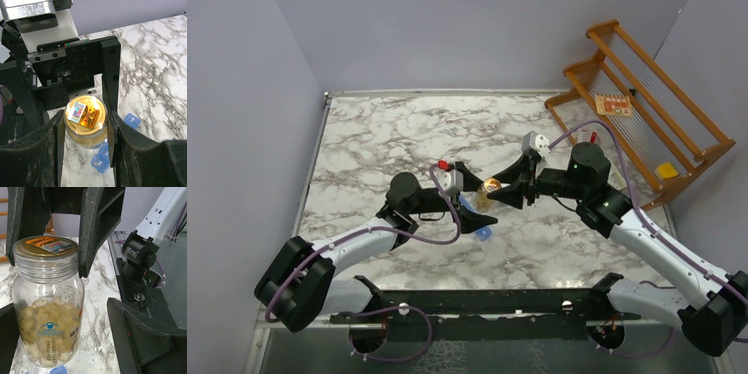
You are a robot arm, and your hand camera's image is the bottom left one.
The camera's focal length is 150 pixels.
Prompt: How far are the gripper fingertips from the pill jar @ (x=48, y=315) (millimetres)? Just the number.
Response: 58

